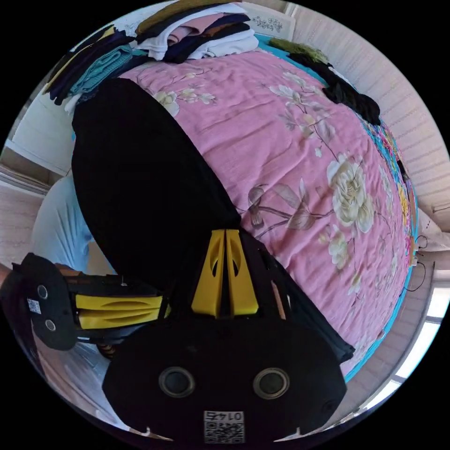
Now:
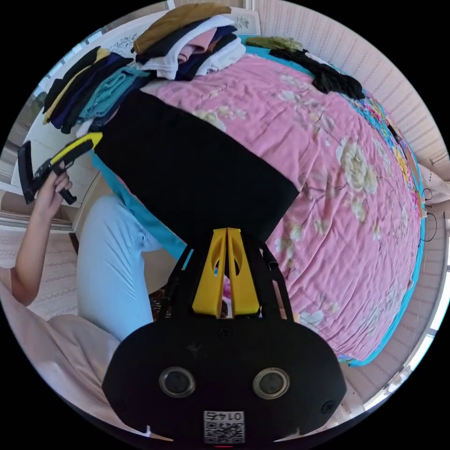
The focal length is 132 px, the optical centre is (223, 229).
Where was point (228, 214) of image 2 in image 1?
[134, 222]
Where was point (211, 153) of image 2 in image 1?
[143, 141]
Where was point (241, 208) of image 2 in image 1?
[150, 218]
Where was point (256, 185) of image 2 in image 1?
[178, 189]
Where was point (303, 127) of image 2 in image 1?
[289, 126]
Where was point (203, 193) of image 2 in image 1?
[118, 190]
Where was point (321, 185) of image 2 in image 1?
[286, 207]
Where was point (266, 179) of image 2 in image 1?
[195, 183]
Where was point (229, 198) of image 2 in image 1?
[140, 201]
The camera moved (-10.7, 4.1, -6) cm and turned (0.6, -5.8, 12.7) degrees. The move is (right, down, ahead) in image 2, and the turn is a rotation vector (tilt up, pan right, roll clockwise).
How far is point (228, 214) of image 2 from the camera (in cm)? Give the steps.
In image 1: (134, 222)
Lens distortion: too large to triangulate
Depth by eye ≈ 22.0 cm
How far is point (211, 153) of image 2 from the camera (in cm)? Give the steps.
In image 1: (143, 141)
Lens distortion: too large to triangulate
Depth by eye ≈ 22.3 cm
